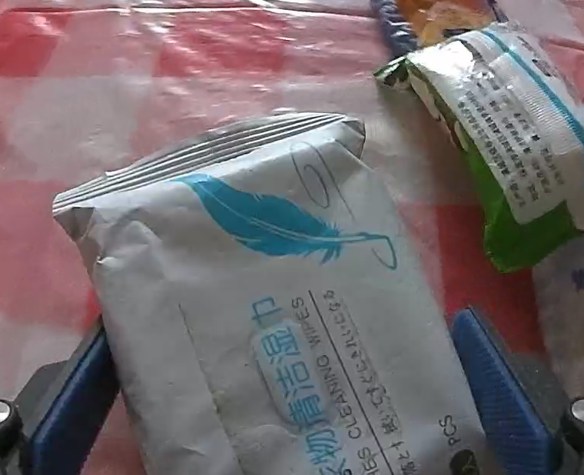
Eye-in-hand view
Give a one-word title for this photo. Packets
i need the depth for the surface at 71,144
A rough figure will do. Roughly 169mm
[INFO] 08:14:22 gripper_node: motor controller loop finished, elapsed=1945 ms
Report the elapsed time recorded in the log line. The elapsed time recorded is 1945 ms.
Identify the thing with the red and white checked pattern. A tablecloth.
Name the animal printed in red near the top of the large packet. No animal, it's a blue feather.
